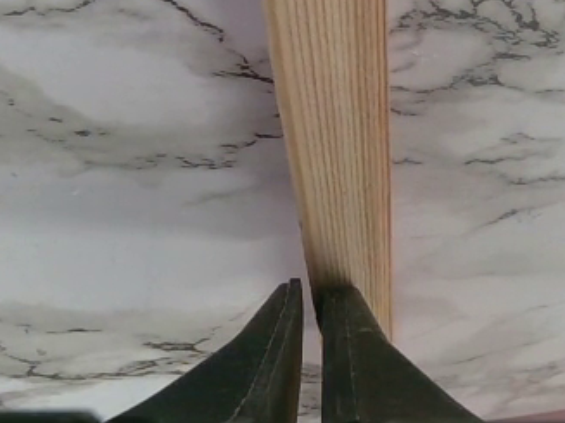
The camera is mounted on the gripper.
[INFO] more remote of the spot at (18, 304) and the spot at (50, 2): The spot at (18, 304)
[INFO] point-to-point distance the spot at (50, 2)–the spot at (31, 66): 14 millimetres
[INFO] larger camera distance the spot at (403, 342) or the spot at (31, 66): The spot at (403, 342)
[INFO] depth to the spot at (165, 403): 84 millimetres
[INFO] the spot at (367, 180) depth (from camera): 125 millimetres
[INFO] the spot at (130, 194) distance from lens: 150 millimetres
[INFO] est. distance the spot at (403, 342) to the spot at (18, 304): 107 millimetres
